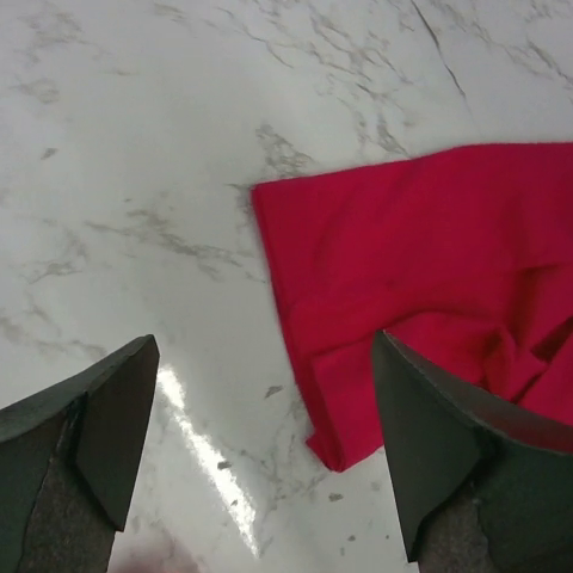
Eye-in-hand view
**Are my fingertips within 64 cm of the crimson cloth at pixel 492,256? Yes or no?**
Yes

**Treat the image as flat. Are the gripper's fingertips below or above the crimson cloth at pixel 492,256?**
Below

